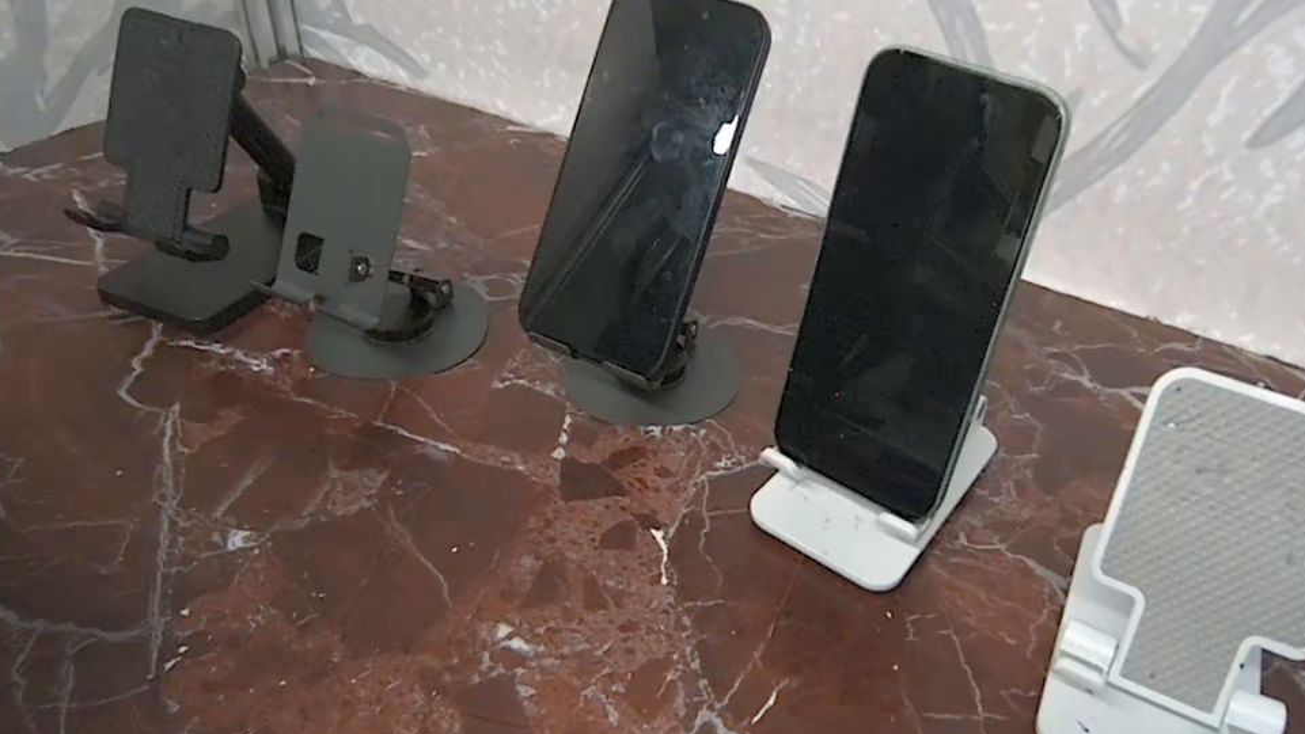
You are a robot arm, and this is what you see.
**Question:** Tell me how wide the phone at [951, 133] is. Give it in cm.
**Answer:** Around 6.8 centimetres

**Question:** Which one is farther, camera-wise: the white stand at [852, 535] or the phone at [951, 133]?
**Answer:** The white stand

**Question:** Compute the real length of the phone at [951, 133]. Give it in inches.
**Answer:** Around 5.6 inches

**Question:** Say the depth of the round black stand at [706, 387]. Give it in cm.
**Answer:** Around 43.2 centimetres

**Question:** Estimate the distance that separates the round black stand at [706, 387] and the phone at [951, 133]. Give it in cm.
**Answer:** Around 17.6 centimetres

